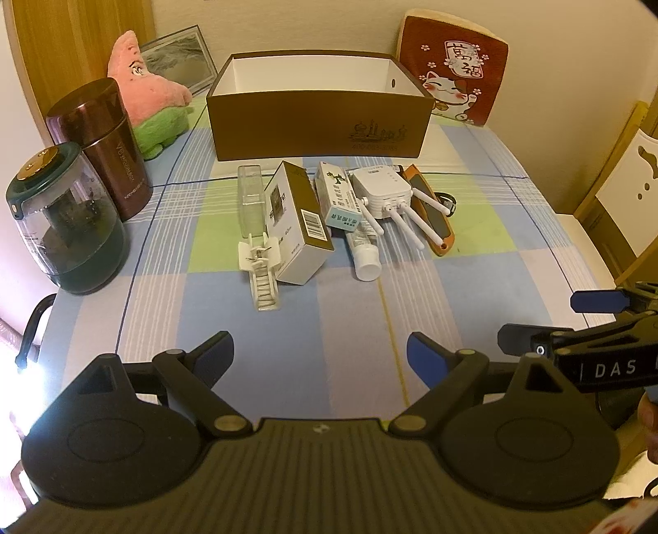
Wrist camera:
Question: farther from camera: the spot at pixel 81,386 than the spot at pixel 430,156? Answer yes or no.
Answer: no

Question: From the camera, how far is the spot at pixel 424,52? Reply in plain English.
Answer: The spot at pixel 424,52 has a depth from the camera of 501 millimeters.

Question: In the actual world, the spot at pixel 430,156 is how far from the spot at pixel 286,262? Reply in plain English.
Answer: Taking depth into account, the spot at pixel 430,156 and the spot at pixel 286,262 are 359 millimeters apart.

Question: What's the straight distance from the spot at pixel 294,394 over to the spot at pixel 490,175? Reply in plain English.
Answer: The actual distance between the spot at pixel 294,394 and the spot at pixel 490,175 is close to 491 millimeters.

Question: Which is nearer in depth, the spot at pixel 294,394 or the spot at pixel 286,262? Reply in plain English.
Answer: Comparing the spot at pixel 294,394 with the spot at pixel 286,262, the nearer to the camera is the spot at pixel 294,394.

